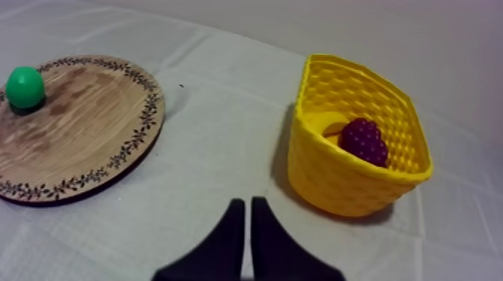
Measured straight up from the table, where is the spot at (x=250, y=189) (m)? Around 0.000 m
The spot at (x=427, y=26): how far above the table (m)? Around 0.179 m
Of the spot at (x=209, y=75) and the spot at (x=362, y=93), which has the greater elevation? The spot at (x=362, y=93)
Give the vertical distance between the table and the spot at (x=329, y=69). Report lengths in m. Around 0.084 m
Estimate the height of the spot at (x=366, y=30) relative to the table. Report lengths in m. Around 0.110 m
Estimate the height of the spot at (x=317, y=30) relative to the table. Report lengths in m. Around 0.068 m
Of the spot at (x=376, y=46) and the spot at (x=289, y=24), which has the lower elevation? The spot at (x=289, y=24)
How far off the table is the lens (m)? Around 0.270 m
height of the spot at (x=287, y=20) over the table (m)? Around 0.067 m
